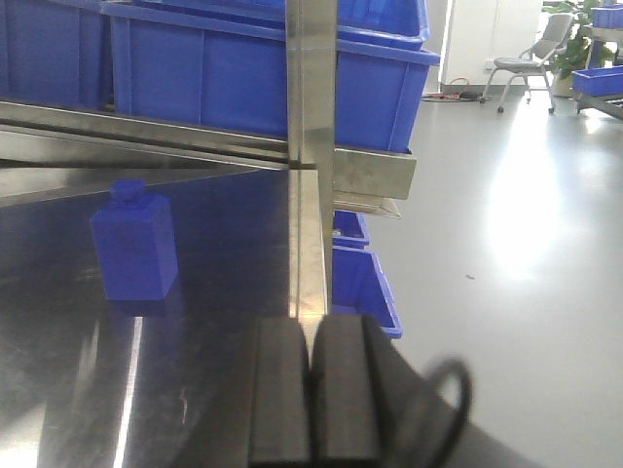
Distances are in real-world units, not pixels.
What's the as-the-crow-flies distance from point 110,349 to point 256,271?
0.130 m
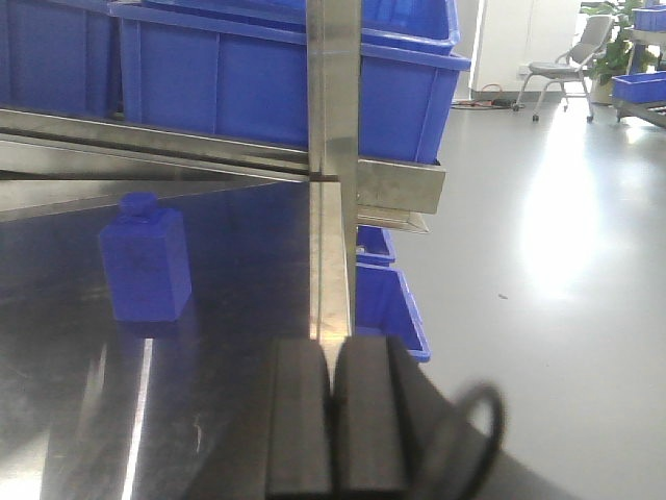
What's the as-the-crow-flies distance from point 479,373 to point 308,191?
1.015 m
